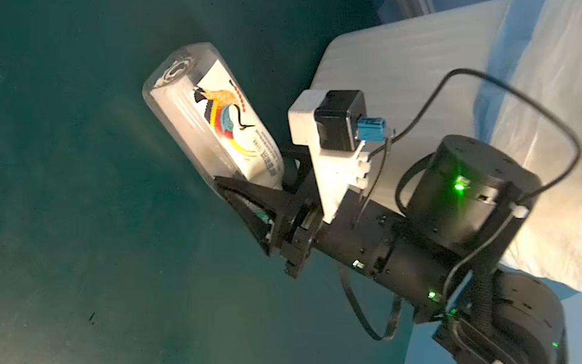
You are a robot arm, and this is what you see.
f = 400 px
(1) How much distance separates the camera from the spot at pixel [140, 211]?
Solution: Somewhere near 32.3 cm.
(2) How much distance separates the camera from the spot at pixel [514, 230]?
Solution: Somewhere near 26.8 cm.
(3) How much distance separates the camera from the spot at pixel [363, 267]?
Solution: Somewhere near 31.8 cm.
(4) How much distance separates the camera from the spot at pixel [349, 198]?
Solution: Somewhere near 31.5 cm.
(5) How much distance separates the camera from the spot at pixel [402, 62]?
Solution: Somewhere near 41.7 cm.
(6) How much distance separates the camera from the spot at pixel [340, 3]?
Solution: Somewhere near 53.2 cm.
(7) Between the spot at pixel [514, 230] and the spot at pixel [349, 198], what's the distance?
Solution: ~10.8 cm
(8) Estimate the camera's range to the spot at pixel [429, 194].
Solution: Roughly 28.6 cm.
